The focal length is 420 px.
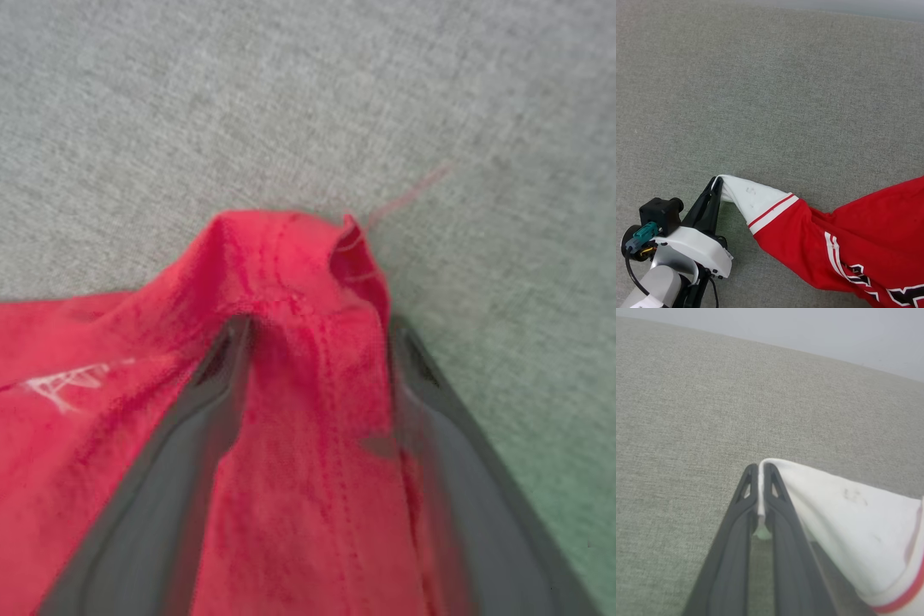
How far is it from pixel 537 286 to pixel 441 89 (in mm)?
42

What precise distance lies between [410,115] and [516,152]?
0.021m

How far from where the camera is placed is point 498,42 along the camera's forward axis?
75 millimetres

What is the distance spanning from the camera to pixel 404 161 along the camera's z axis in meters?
0.083

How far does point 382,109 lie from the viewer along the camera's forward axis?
0.272 ft

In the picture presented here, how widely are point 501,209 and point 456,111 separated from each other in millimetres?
21

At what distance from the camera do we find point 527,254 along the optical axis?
3.09 inches

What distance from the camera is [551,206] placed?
0.250ft

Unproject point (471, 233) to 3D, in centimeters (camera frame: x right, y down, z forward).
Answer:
(3.2, -1.5, 8.1)

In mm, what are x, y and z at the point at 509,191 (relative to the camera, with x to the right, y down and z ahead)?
(38, -22, 78)

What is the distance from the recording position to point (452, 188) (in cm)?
8.1

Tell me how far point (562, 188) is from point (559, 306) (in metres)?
0.022

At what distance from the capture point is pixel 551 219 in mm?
77

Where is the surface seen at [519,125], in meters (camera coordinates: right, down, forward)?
(0.039, -0.034, 0.076)

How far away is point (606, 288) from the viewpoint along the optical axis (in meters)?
0.075

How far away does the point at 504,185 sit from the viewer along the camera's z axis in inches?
3.08

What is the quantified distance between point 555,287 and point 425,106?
0.043 m
